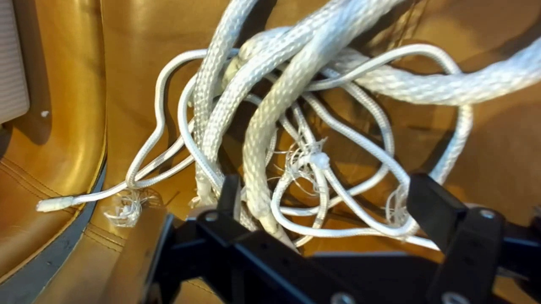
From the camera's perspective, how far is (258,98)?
0.23 metres

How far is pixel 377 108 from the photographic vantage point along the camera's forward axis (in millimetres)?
207

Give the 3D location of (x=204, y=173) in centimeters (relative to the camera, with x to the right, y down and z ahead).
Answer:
(-5.0, 1.6, 23.3)

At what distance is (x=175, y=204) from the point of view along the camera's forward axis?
0.970 feet

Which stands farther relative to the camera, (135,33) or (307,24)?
(135,33)

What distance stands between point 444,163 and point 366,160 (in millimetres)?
50

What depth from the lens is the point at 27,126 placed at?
0.33 m

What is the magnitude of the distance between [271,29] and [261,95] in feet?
0.15

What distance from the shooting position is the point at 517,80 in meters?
0.17

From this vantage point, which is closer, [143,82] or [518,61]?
[518,61]

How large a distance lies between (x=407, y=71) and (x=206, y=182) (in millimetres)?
165

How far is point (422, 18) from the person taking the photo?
0.611 ft

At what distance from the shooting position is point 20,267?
269 mm

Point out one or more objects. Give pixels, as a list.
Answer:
- ropes (274,97)

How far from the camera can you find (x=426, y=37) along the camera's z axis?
0.620 feet

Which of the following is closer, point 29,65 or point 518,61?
point 518,61

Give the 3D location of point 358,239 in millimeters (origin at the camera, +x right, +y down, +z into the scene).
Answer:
(70, 70, 248)

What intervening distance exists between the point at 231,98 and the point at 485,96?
0.506 ft
